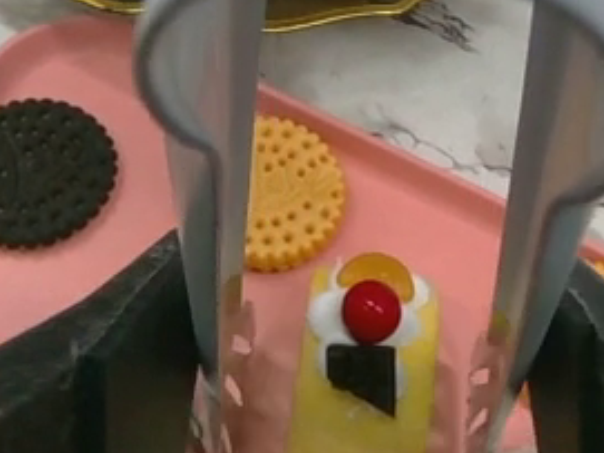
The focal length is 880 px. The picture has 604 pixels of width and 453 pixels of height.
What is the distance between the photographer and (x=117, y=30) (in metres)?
0.291

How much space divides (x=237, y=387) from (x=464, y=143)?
0.359 feet

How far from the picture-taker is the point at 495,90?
30.2 centimetres

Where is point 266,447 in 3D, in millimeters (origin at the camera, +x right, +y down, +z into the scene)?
(-9, 60, 251)

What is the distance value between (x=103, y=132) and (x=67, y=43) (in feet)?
0.117

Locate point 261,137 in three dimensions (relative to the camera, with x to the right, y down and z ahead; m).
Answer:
(-0.012, -0.028, 0.275)

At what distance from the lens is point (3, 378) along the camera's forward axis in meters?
0.087

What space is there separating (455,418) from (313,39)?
0.137m

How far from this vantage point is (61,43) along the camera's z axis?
0.290 metres

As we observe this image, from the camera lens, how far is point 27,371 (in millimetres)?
88

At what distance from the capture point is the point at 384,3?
27.3 cm

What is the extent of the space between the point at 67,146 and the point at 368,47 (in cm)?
10.6

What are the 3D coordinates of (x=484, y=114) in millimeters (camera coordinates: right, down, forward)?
(63, -39, 298)

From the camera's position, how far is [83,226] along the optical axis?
270mm

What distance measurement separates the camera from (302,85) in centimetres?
29.8

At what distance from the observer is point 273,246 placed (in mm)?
262
